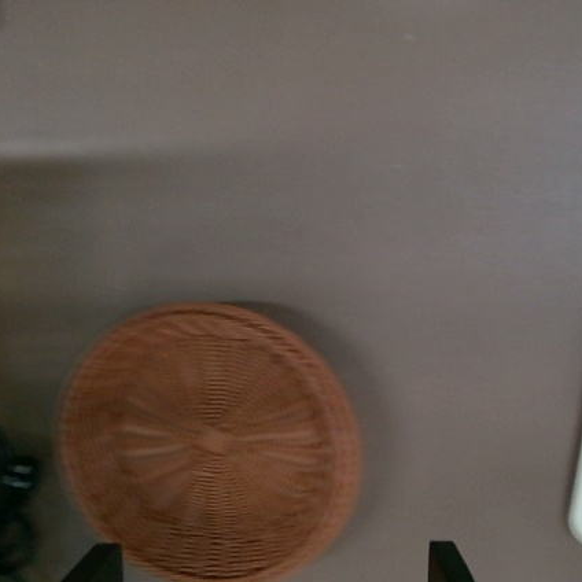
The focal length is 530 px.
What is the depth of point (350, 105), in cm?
49.1
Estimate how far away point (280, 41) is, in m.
0.486
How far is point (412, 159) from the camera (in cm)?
49.6
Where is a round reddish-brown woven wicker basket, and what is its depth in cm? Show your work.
Position in the image: (209, 442)
Edges: (90, 352), (334, 540)
Span in pixels = √((334 − 90)² + (540 − 352)²) = 308 px
Actual span ≈ 28.7 cm
Depth = focal length × actual span ÷ span in pixels = 530 × 28.7 ÷ 308 = 49.4 cm
